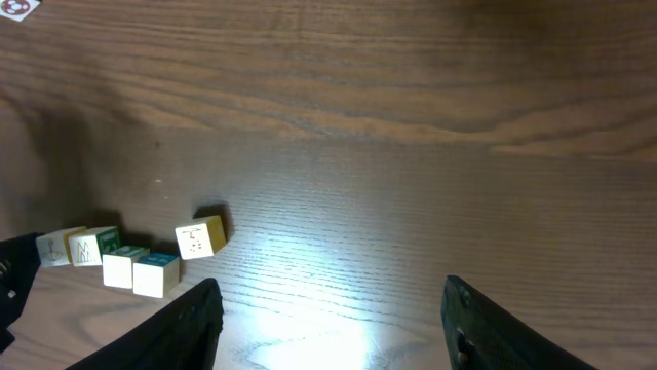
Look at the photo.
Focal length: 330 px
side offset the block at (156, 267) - left: 15.5 cm
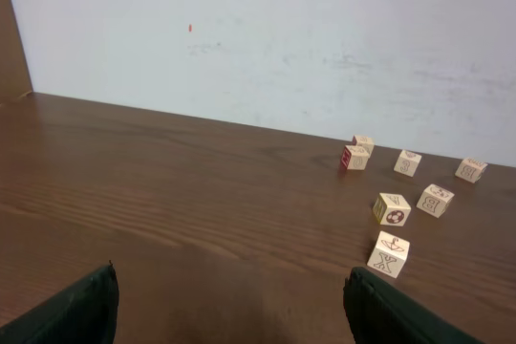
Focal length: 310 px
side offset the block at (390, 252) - right: 15.7 cm
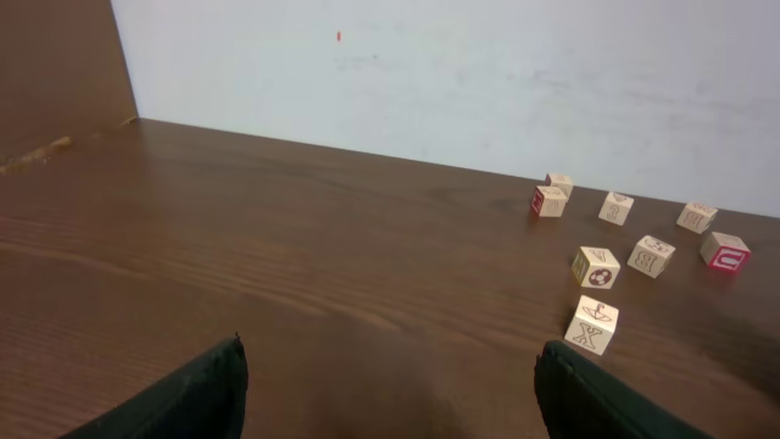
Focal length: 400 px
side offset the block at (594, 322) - right: 15.7 cm
